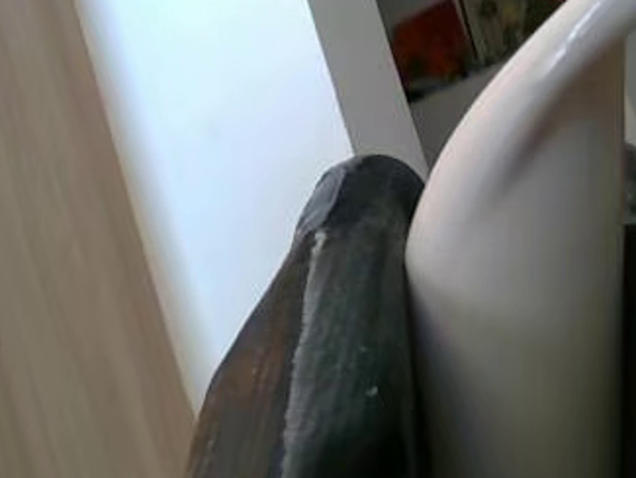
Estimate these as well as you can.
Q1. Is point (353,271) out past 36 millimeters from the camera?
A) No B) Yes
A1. B)

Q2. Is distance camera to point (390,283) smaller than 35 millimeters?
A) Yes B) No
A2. B)

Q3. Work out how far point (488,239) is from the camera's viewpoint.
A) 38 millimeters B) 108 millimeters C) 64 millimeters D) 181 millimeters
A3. C)

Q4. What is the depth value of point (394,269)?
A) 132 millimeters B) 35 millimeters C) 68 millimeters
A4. C)

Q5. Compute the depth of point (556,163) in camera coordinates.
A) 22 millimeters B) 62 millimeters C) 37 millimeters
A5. B)

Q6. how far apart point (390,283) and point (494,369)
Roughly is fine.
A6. 12 millimeters

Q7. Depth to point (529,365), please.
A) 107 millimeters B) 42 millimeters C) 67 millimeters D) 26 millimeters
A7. C)

